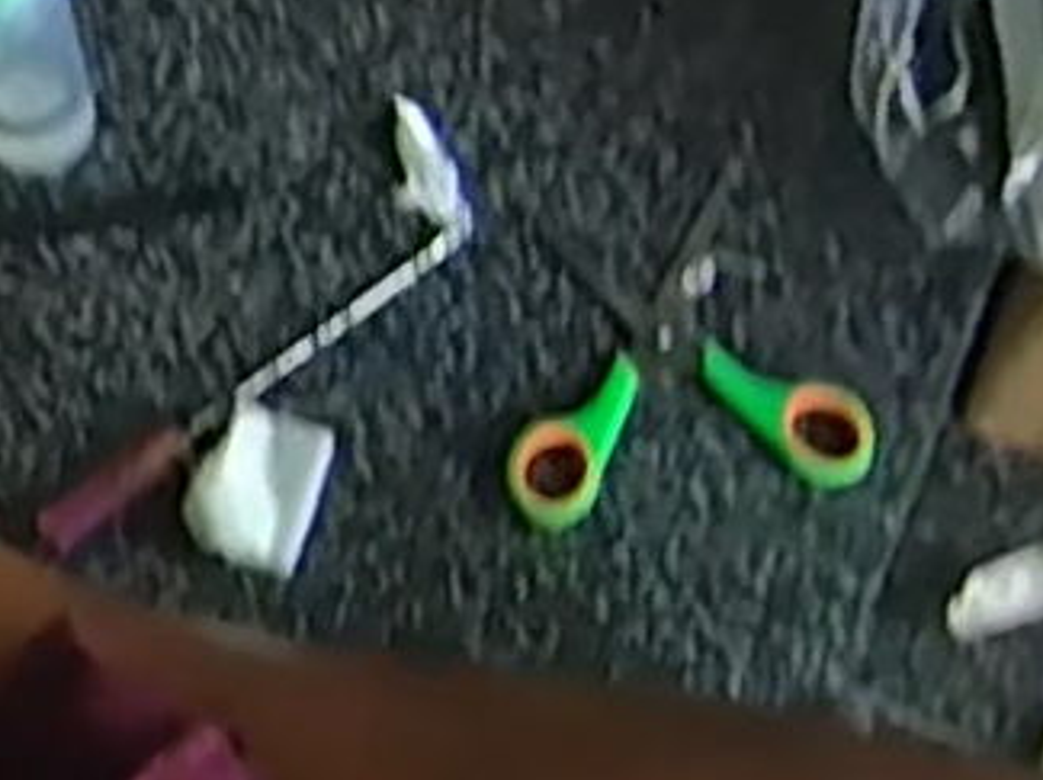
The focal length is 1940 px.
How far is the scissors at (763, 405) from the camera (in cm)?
67.4
